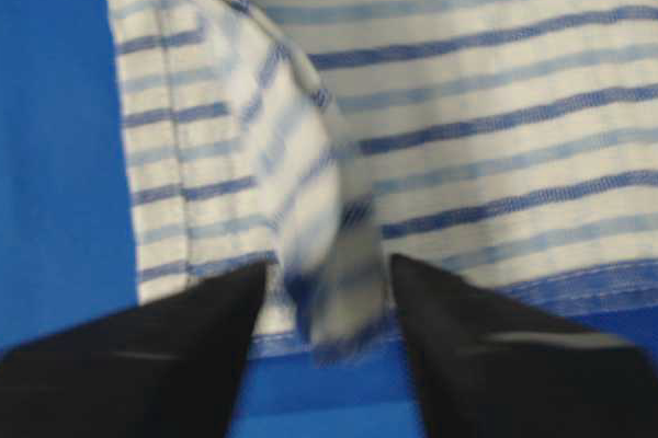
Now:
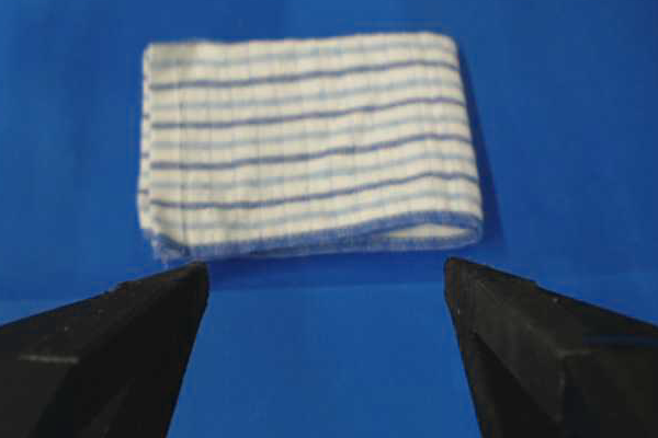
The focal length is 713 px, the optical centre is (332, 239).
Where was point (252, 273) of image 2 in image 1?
[324, 384]
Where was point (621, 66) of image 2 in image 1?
out of view
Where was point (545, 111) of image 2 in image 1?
out of view
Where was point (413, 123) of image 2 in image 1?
[579, 67]
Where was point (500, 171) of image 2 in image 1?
out of view
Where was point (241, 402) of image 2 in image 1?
out of view
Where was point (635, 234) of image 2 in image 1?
out of view
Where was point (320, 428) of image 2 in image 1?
out of view
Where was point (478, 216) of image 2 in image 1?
out of view
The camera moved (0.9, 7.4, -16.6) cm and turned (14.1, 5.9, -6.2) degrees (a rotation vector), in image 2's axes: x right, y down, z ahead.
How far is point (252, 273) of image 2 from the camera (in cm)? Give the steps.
Same point in image 1: (324, 384)
Lens distortion: small
Without the rotation = (324, 384) rotated by (-14.1, -5.9, 6.2) degrees = (219, 576)
Shift in y = 576 - 273 = 303 px
Pixels from centre = 576 - 239 = 337 px
Depth = (focal length · move down - pixels from centre · move ahead) / shift = (713 · 7.4 - 337 · (-16.6)) / 303 = (5276.2 - (-5594.2)) / 303 = 10870.4 / 303 = 35.9 cm
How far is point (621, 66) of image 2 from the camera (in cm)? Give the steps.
Same point in image 1: out of view, so can't triangulate
Estimated depth ≈ 41.9 cm
